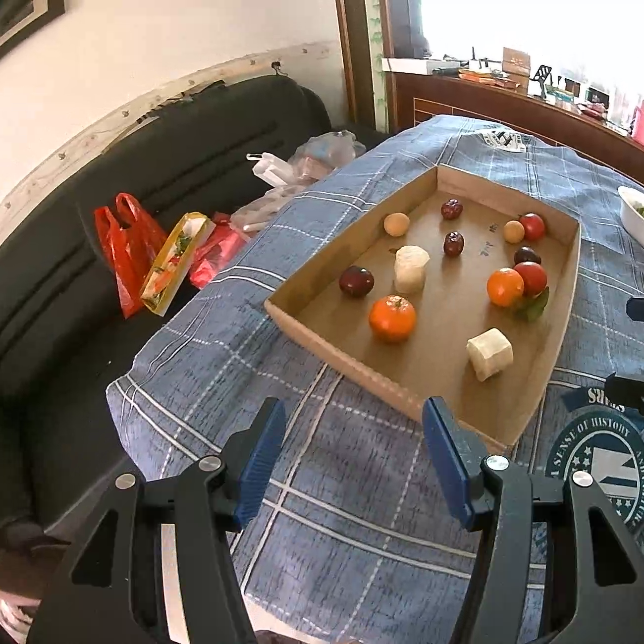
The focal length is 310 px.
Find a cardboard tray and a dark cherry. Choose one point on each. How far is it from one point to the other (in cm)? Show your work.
Cardboard tray: at (455, 309), depth: about 25.4 cm
Dark cherry: at (355, 283), depth: about 26.0 cm
Gap across the image: about 8.8 cm
Depth gap = 26.0 - 25.4 = 0.6 cm
Distance = sqrt(gap across the image^2 + depth gap^2) = sqrt(8.8^2 + 0.6^2) = 8.8 cm
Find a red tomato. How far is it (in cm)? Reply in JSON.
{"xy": [534, 276], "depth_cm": 23.8}
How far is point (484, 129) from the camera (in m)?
0.52
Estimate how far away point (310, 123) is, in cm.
104.7
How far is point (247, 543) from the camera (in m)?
0.15
